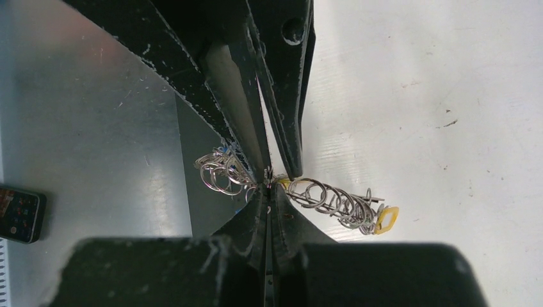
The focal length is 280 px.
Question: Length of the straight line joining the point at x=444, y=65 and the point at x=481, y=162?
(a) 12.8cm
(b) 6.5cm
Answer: a

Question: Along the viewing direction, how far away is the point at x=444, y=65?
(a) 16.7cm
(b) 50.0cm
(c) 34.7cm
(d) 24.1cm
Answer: c

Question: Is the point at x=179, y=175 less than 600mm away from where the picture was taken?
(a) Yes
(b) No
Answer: a

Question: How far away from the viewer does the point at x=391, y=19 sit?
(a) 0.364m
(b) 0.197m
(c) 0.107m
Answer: a

